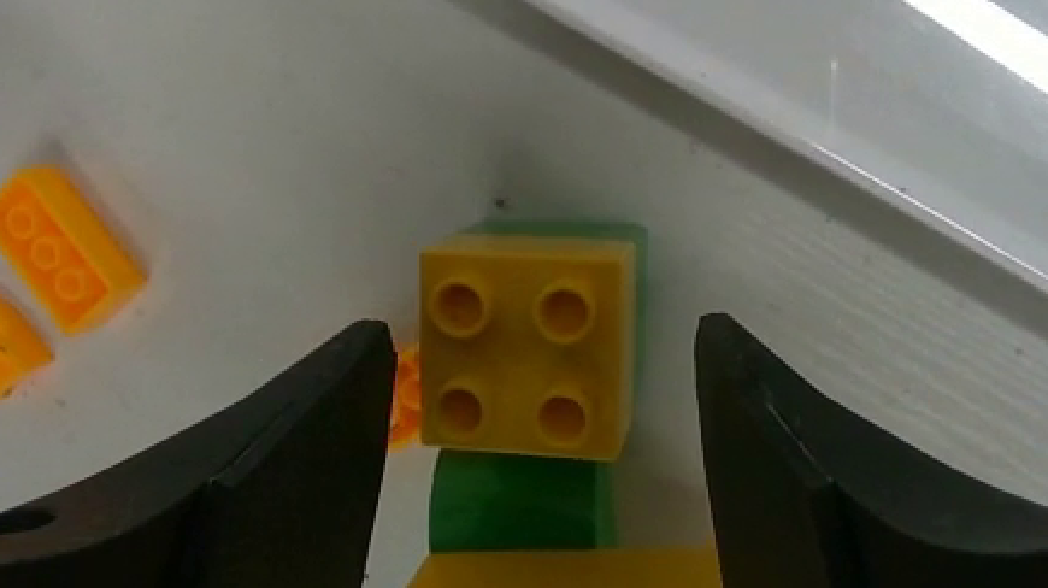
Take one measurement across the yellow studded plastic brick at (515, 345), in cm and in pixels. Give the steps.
Actual span ≈ 3.2 cm
Endpoints: (423, 341), (635, 351)
Span in the image = √((635 − 423)² + (351 − 341)²) = 212 px
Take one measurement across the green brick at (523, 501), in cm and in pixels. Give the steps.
Actual span ≈ 3.3 cm
Endpoints: (430, 501), (610, 501)
Span in the image = 610 − 430 = 180 px
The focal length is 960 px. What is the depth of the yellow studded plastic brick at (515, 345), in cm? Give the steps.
Distance = focal length × actual span / span in the image = 960 × 3.2 / 212 = 14.5 cm
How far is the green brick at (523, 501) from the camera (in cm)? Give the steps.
Distance = focal length × actual span / span in the image = 960 × 3.3 / 180 = 17.6 cm
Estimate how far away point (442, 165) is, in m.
0.183
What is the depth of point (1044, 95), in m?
0.161
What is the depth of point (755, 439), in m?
0.095
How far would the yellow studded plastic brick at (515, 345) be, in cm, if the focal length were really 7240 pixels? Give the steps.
Distance = focal length × actual span / span in the image = 7240 × 3.2 / 212 = 109.3 cm
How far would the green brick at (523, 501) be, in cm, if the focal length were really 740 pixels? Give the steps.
Distance = focal length × actual span / span in the image = 740 × 3.3 / 180 = 13.6 cm
